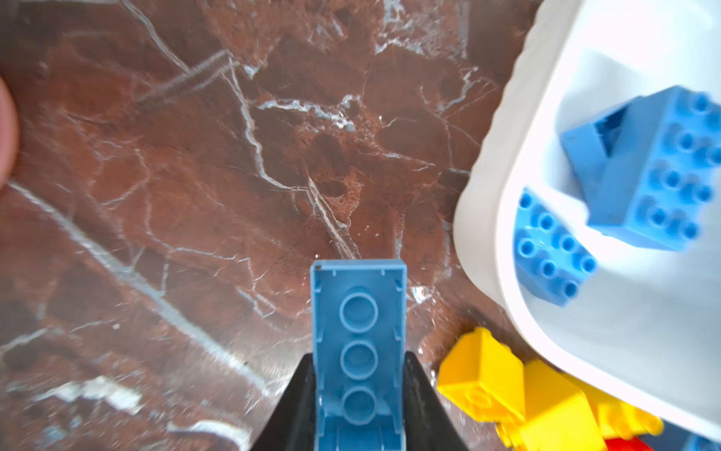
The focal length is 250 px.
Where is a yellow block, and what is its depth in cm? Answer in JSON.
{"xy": [481, 370], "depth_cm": 12.8}
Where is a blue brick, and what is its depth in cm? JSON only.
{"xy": [359, 288], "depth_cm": 8.4}
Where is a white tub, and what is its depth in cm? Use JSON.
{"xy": [634, 337], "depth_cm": 14.8}
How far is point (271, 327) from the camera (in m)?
0.15
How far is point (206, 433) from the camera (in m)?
0.15
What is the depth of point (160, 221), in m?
0.14
